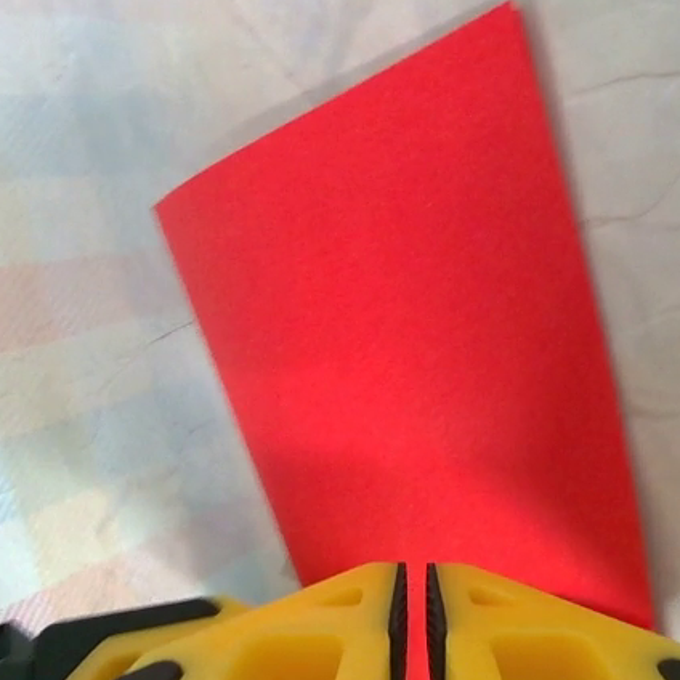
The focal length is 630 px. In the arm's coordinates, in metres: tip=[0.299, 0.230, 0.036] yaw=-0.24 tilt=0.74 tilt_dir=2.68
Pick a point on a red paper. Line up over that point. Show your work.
Red paper: at (379, 259)
Going straight down, the gripper lands at: (500, 530)
Offset right in the picture ≈ -0.027 m
Offset up in the picture ≈ 0.044 m
Picture right, in the arm's axes = (cos(yaw), sin(yaw)) = (cos(-0.24), sin(-0.24)) = (0.971, -0.238)
Picture up, in the arm's axes = (-sin(yaw), cos(yaw)) = (0.238, 0.971)
Move = offset right × picture right + offset up × picture up = -0.027 × (0.971, -0.238) + 0.044 × (0.238, 0.971) = (-0.016, 0.049) m
Goal = tip + move = (0.299, 0.230) + (-0.016, 0.049) = (0.283, 0.279) m
Length of the move = √((-0.016)² + 0.049²) = 0.052 m
Lined up before the move (within 0.02 m)? 0.052 ≥ 0.02, so no
